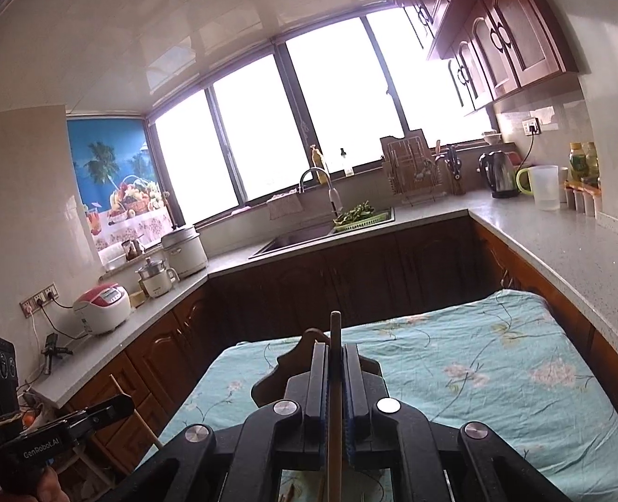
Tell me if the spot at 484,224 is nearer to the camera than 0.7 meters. Nope.
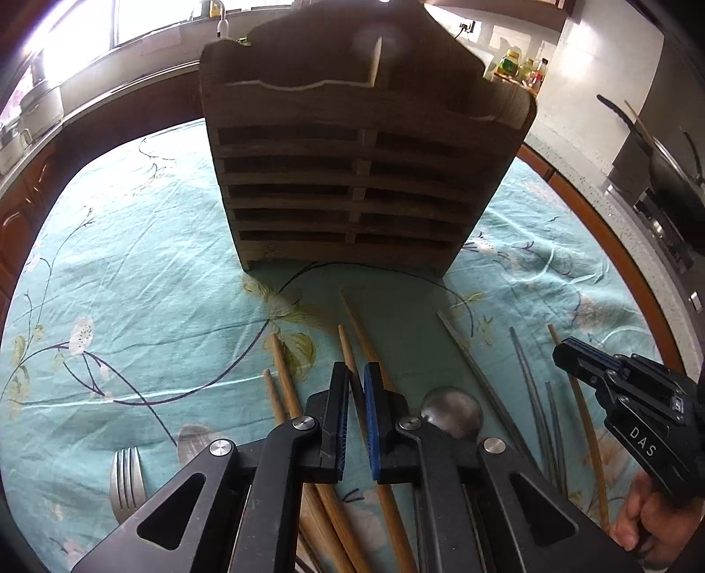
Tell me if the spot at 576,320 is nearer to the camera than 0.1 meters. Nope.
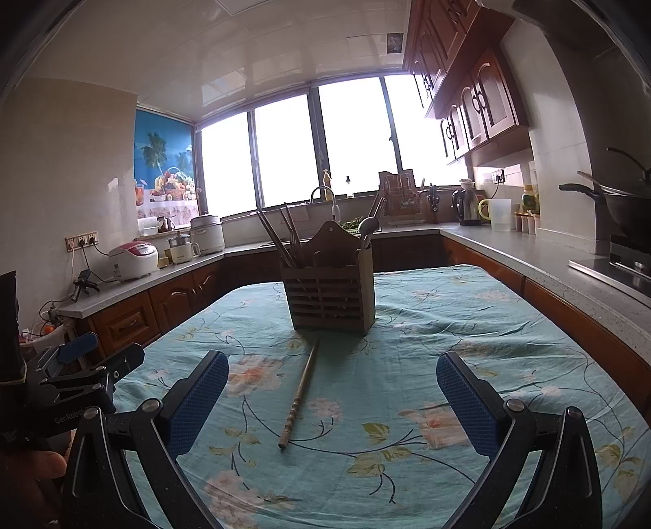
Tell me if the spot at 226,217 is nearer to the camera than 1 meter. Nope.
